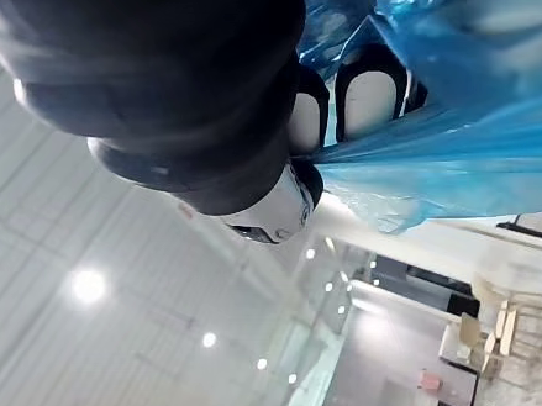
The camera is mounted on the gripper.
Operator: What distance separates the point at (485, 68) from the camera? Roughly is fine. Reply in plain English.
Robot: In this image, the depth of the point at (485, 68) is roughly 76 mm.
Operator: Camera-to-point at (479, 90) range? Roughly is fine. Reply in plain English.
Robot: The scene depth at the point at (479, 90) is 81 mm.
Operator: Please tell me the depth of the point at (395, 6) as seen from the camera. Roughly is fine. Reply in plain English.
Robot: Relative to the camera, the point at (395, 6) sits at a depth of 73 mm.
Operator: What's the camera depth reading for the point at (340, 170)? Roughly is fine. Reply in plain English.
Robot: From the lens, the point at (340, 170) is about 112 mm away.
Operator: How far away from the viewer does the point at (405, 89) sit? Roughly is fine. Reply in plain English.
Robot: The point at (405, 89) has a depth from the camera of 93 mm.
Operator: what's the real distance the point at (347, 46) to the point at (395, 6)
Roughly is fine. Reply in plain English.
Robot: The point at (395, 6) lies at a distance from the point at (347, 46) of about 21 mm.
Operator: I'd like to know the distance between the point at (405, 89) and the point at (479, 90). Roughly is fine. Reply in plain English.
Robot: The direct distance between the point at (405, 89) and the point at (479, 90) works out to 18 mm.
